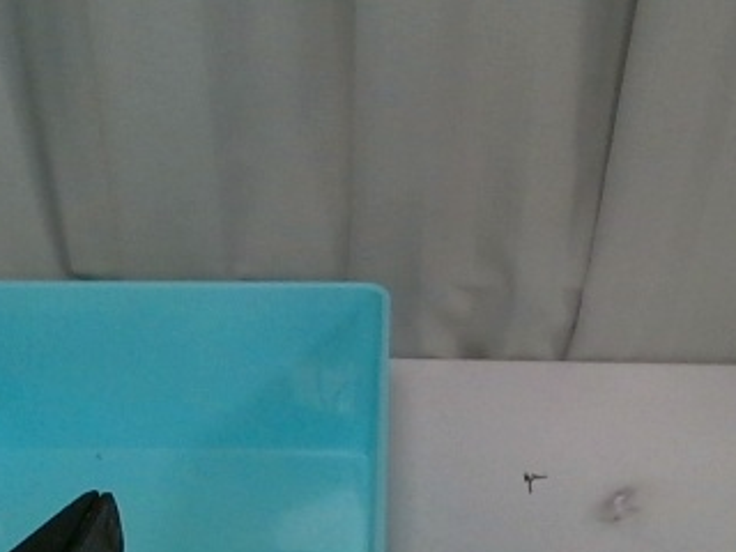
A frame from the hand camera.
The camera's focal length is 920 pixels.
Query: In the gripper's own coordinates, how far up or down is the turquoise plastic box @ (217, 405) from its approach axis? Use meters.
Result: 0.217 down
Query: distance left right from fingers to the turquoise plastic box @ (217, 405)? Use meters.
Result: 0.100 left
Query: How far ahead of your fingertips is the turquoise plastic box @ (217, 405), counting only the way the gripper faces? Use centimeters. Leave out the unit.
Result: 31.3
